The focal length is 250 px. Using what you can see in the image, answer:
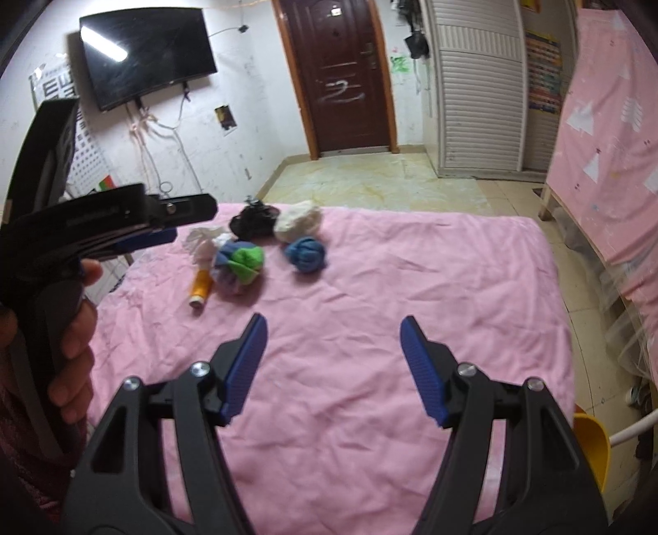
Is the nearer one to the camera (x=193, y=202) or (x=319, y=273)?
(x=193, y=202)

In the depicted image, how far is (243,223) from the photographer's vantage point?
11.64 inches

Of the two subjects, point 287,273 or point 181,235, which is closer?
point 287,273

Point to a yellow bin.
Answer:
[593,449]

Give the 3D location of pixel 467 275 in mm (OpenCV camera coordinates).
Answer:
(120, 14, 204)

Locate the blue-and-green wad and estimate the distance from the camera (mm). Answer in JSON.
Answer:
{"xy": [240, 264], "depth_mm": 234}

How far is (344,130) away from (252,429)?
8.394ft

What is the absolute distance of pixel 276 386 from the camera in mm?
169

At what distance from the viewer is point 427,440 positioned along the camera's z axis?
0.387ft

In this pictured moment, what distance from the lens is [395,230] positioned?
0.884 feet

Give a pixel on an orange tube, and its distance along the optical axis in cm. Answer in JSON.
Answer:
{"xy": [200, 291], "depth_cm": 24.5}

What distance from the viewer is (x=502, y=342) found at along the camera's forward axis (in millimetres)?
154

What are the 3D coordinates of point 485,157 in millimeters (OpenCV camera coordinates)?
(1194, -799, 1611)

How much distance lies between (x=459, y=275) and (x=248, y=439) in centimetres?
21.7

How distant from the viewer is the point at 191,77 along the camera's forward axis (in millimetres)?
996

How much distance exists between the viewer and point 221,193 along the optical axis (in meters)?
1.53

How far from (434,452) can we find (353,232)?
0.23m

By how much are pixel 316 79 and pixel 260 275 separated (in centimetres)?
239.3

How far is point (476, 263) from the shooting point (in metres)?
0.21

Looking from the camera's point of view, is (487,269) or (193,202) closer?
(193,202)
